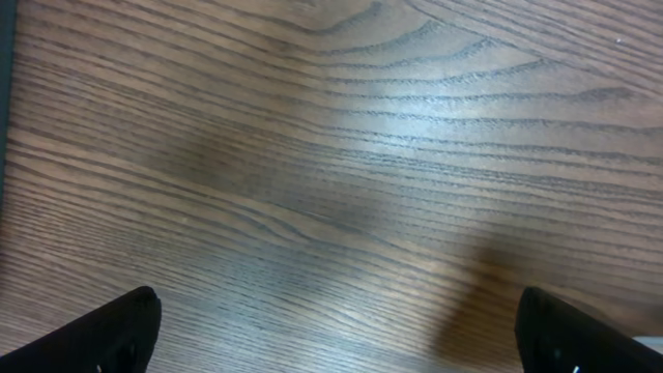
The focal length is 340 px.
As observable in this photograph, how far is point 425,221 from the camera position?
198 mm

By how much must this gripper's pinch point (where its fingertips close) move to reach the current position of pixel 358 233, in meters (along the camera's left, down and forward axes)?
(-0.016, -0.007, 0.104)

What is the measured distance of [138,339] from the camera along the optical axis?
0.08 m

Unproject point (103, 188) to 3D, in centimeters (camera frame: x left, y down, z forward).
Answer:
(13.2, 0.0, 19.2)

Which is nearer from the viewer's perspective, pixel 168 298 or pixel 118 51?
pixel 118 51

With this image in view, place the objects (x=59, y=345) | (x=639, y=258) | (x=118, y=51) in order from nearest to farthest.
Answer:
(x=59, y=345) < (x=118, y=51) < (x=639, y=258)

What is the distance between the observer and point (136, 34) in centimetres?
17.7

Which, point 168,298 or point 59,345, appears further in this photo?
point 168,298

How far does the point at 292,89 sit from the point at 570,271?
0.20 meters

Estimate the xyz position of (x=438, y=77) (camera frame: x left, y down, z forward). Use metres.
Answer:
(-0.057, -0.060, 0.182)

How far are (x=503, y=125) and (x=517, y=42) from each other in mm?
44

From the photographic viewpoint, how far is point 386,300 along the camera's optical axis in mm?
207

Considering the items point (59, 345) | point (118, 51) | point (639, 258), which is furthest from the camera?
point (639, 258)

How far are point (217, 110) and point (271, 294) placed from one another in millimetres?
113

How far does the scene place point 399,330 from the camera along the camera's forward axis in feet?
0.69

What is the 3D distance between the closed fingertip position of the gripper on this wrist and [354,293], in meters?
0.12

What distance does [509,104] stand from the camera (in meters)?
0.18

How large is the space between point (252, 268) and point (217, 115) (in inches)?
3.61

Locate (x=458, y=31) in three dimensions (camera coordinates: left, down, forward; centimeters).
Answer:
(-6.7, -8.3, 17.8)

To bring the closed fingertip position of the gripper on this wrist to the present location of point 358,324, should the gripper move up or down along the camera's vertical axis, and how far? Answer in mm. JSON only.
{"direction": "down", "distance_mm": 52}

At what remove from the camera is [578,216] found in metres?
0.20

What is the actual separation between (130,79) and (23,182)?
3.49 inches

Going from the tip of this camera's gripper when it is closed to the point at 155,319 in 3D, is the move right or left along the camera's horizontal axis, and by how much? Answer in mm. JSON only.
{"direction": "left", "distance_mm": 49}

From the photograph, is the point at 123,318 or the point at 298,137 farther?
the point at 298,137

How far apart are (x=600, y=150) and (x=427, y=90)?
0.11 meters

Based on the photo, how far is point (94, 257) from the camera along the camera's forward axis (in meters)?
0.20

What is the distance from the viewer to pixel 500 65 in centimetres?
18.1
